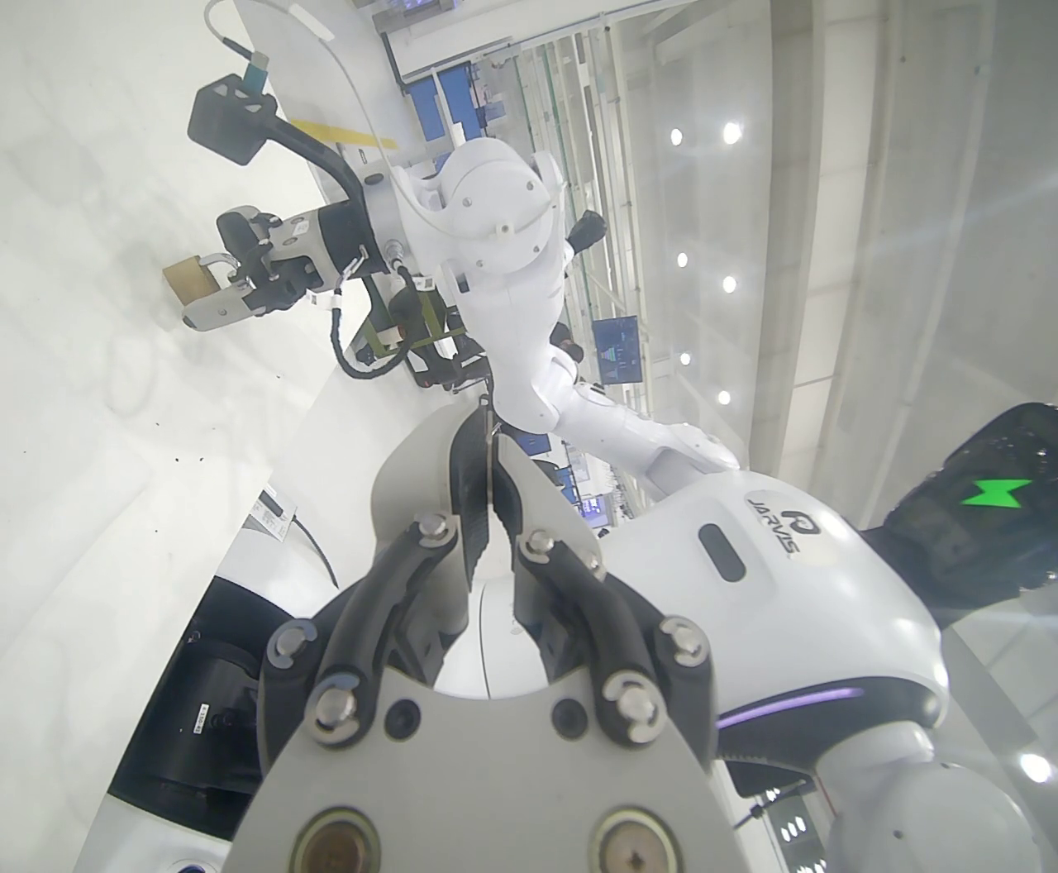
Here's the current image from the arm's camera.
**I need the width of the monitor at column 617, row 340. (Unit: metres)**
0.509 m.

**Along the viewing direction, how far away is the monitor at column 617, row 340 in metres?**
4.695 m.

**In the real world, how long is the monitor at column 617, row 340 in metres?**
0.795 m.

